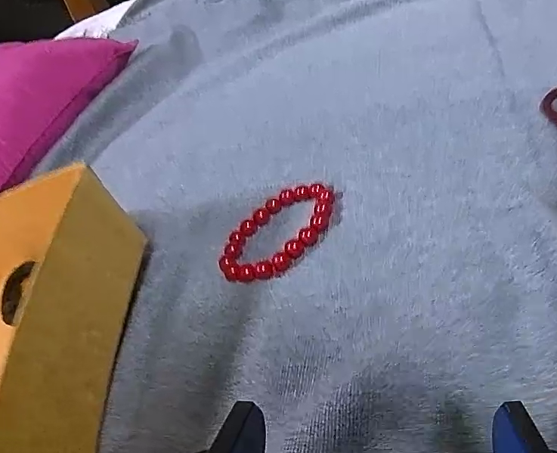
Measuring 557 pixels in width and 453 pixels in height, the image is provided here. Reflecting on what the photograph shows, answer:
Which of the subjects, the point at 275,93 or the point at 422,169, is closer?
the point at 422,169

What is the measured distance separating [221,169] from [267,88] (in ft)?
0.353

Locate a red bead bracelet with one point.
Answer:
[280,234]

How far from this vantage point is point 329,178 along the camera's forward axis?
258 millimetres

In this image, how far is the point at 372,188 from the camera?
9.38 inches

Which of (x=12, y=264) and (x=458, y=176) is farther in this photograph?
(x=12, y=264)

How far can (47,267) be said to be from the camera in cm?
17.9

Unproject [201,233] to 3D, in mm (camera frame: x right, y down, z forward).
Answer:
(-44, 3, 264)

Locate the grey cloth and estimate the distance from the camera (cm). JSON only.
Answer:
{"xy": [452, 302], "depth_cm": 17.0}

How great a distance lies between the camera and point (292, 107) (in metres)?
0.334

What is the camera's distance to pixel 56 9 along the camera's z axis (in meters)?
0.835

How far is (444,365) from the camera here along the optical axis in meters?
0.153

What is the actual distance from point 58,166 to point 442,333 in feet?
1.186

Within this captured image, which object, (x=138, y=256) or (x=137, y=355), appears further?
(x=138, y=256)

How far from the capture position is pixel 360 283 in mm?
196

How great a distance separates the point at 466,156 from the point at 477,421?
0.472 feet

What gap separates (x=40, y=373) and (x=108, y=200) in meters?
0.093

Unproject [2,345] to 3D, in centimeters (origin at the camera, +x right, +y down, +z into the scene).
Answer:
(-17.6, 6.5, 24.7)

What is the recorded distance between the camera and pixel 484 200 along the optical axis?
203 mm
